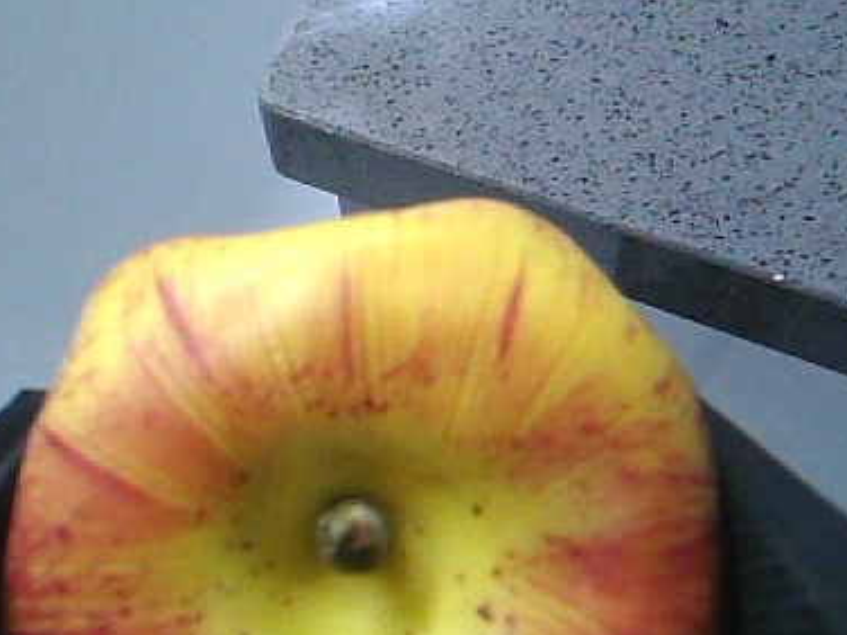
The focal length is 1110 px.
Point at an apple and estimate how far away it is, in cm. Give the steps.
Position in the image: (359, 365)
Edge pixels: (19, 485), (715, 485)
Apparent span = 715 - 19 = 696 px
Physical span ≈ 5.7 cm
Depth = focal length * physical span / apparent span = 1110 * 5.7 / 696 = 9.1 cm
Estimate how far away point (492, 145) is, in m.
0.332
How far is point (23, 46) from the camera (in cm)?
149.3
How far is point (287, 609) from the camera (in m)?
0.091
